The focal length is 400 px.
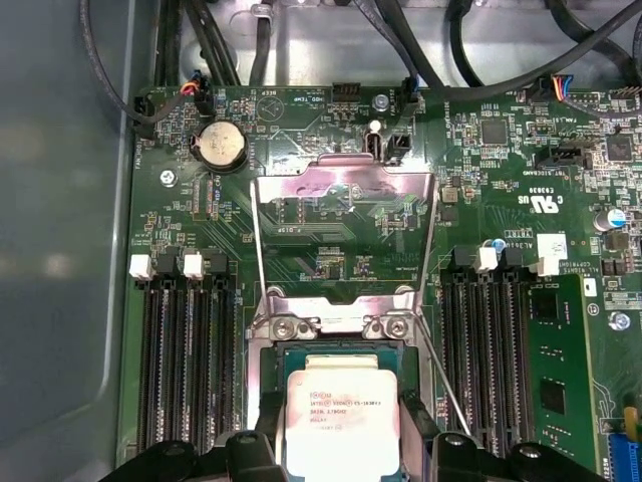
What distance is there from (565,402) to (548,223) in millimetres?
75

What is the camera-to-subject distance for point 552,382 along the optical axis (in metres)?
0.149

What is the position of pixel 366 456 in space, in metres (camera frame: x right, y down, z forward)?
(0.018, 0.079, 0.148)

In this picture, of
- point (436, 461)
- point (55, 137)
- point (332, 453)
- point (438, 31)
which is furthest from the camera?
point (438, 31)

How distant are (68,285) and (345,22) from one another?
0.574 ft

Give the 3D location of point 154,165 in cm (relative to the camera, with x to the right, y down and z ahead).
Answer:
(-7.2, -3.5, 17.5)

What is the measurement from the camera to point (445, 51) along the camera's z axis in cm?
20.0

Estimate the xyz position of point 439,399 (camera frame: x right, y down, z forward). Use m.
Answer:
(0.049, 0.063, 0.162)

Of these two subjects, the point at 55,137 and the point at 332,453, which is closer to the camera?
the point at 55,137

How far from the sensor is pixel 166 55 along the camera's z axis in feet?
0.648

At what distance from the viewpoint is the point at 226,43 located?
0.197 metres

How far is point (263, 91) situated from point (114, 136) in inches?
2.62

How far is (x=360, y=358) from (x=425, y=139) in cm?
10.1

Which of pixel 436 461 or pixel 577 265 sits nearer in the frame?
pixel 436 461

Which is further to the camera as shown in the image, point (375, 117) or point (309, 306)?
point (375, 117)

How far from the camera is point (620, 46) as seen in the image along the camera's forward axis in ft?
0.594

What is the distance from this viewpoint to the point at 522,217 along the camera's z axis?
0.576 ft

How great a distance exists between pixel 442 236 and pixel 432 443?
8.9cm

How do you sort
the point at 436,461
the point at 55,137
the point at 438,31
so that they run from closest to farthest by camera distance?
1. the point at 436,461
2. the point at 55,137
3. the point at 438,31

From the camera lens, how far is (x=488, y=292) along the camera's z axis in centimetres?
16.6

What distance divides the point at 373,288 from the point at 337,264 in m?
0.018

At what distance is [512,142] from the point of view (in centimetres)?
18.1

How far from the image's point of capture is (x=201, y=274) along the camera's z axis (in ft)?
0.499
